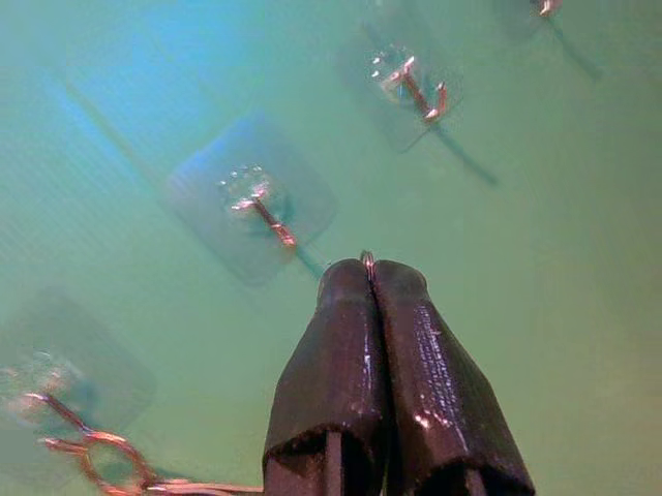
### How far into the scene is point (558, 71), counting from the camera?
Around 9.5 inches.

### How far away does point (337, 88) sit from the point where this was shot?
7.9 inches or so.

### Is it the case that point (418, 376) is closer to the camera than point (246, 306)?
yes

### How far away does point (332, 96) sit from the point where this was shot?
Somewhere near 7.9 inches.

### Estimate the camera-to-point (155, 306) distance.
The camera is 7.1 inches from point (155, 306).

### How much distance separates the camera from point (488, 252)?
Roughly 8.8 inches from the viewpoint.

